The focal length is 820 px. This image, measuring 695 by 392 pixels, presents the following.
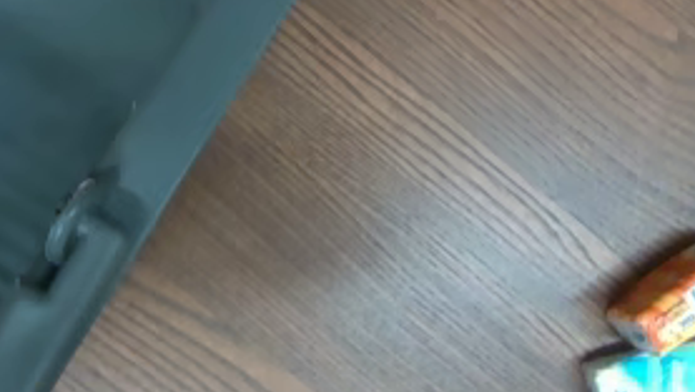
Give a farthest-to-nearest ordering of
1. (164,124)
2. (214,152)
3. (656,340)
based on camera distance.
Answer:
(214,152)
(656,340)
(164,124)

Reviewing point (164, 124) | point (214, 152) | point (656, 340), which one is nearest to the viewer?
point (164, 124)

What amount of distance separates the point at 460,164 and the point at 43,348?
0.308m

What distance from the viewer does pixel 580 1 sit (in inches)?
17.62

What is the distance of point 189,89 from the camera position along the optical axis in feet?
0.568

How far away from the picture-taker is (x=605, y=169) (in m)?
0.449

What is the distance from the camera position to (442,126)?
44.6cm

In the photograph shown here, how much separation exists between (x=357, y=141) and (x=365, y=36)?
58 millimetres

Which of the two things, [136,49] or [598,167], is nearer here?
[136,49]

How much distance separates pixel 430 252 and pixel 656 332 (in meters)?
0.124

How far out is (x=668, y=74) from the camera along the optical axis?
0.449 metres

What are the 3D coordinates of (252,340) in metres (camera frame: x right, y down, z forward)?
(-0.050, 0.077, 0.445)

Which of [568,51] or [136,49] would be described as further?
[568,51]

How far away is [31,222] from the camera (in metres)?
0.417

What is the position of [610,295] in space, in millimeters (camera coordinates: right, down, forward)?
(147, 55, 449)

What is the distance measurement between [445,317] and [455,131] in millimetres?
102

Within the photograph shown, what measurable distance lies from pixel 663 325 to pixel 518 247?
0.087 m

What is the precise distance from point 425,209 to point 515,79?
8.8 centimetres

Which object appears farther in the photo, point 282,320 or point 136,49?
point 282,320

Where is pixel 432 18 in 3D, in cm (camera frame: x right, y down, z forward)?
(4.8, -9.8, 44.6)

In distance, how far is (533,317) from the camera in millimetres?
448

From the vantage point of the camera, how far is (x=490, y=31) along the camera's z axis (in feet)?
1.465

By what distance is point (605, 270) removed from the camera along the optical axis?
44.9cm
